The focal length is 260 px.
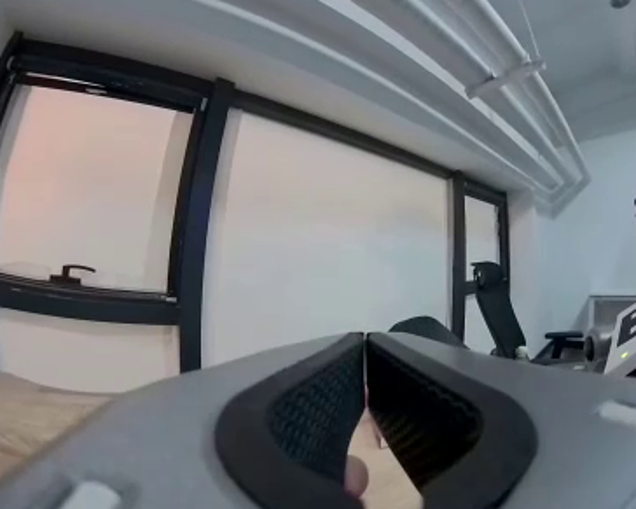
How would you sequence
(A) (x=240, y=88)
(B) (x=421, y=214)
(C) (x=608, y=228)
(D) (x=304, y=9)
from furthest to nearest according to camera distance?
(C) (x=608, y=228) > (B) (x=421, y=214) > (A) (x=240, y=88) > (D) (x=304, y=9)

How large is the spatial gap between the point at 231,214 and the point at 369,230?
0.739 meters

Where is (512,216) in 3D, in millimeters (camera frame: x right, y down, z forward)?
(1950, -331, 2191)

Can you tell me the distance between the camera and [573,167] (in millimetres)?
1864

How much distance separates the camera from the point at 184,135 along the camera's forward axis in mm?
973

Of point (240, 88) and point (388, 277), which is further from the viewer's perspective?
point (388, 277)

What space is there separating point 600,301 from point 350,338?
337.6 centimetres

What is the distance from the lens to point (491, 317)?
1313mm

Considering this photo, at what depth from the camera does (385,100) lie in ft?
3.443

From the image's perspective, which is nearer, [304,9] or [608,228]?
[304,9]

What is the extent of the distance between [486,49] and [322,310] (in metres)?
1.462

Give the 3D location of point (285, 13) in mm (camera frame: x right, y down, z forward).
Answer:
(-169, -932, 786)

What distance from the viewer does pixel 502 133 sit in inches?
58.47

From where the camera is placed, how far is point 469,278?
189.0cm

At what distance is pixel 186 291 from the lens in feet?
3.067

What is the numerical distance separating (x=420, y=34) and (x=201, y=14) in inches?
32.72

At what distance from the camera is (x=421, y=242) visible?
166.9 centimetres

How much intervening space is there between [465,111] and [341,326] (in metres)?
1.480

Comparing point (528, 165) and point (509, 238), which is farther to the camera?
point (509, 238)

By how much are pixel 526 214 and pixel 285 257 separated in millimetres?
2376

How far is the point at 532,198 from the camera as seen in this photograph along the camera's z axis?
79.72 inches

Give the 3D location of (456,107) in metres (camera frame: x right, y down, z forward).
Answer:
(0.830, -0.882, 1.289)

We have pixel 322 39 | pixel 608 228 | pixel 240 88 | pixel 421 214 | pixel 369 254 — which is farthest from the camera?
pixel 608 228
